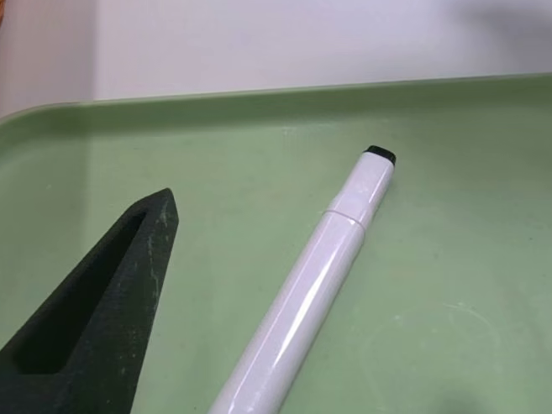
Which of these is closer to the viewer: point <328, 73> or point <382, 150>?
(A) point <382, 150> (B) point <328, 73>
(A)
need distance point <340, 107> to point <165, 181>
(A) 3.8 cm (B) 7.6 cm (C) 2.7 cm (D) 5.4 cm
(B)
Looking at this photo, is point <141, 6> farther from the camera than point <340, 107>?
(A) Yes (B) No
(A)
Point <382, 150> is how far from point <141, 6>?
(A) 25.7 cm (B) 15.4 cm
(B)
How far into the scene is point <476, 301>, counting from the camera?
(A) 5.4 cm (B) 17.2 cm (C) 9.6 cm (D) 30.5 cm
(B)
Camera distance of point <176, 80>?
(A) 45.9 cm (B) 6.8 cm (C) 24.3 cm (D) 12.9 cm
(C)
